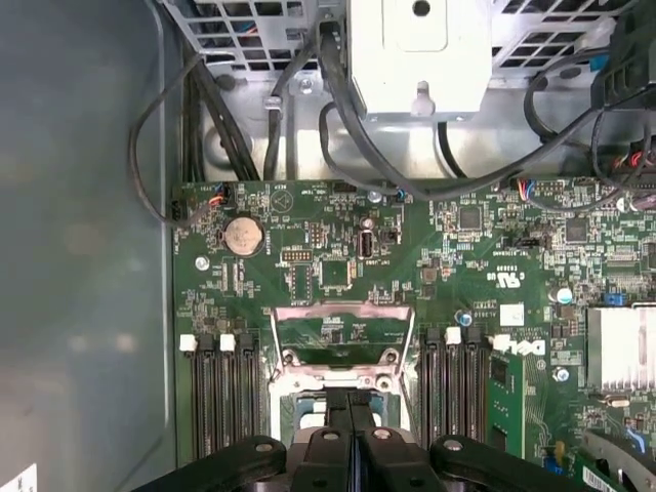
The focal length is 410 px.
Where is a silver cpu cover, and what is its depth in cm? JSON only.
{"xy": [620, 332], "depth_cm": 21.2}
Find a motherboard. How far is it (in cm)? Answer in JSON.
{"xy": [493, 318], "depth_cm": 22.0}
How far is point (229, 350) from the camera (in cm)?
20.5
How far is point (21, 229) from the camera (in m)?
0.111
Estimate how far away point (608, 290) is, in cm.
22.0
